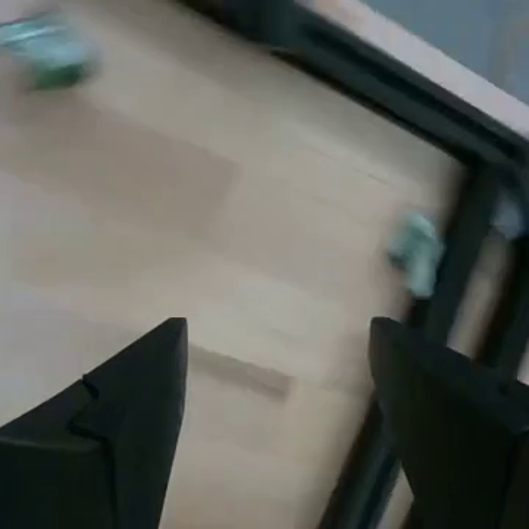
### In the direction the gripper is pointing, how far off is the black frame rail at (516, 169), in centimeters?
Still 15 centimeters.

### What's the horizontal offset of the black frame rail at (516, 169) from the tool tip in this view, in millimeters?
Best guess: 132 millimeters to the right.

